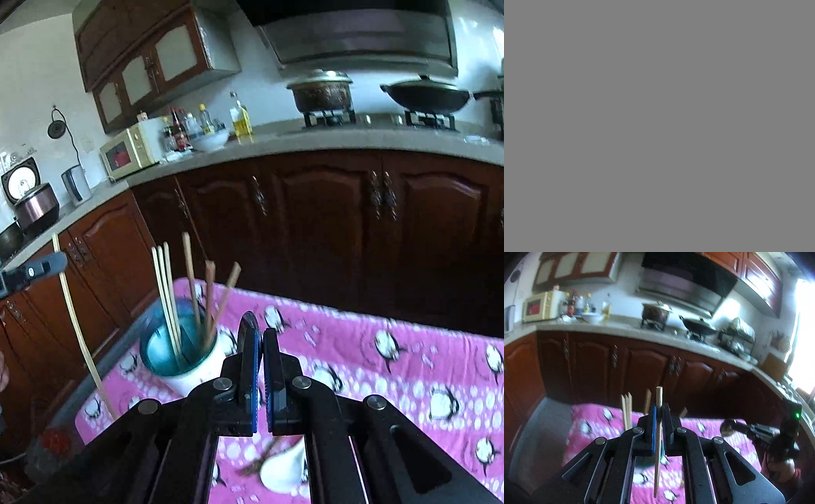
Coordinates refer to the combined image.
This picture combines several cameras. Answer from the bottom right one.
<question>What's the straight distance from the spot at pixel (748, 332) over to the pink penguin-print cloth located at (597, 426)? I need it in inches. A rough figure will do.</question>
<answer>65 in</answer>
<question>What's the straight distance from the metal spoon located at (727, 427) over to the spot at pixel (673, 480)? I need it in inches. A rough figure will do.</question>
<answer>10 in</answer>
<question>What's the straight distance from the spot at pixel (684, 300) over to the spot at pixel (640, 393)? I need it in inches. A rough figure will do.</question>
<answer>40 in</answer>
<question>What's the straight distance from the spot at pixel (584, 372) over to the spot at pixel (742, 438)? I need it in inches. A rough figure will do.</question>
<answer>44 in</answer>
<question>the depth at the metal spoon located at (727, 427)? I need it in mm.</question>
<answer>211 mm</answer>
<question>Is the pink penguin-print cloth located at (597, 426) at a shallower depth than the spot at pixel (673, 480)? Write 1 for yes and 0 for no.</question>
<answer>0</answer>
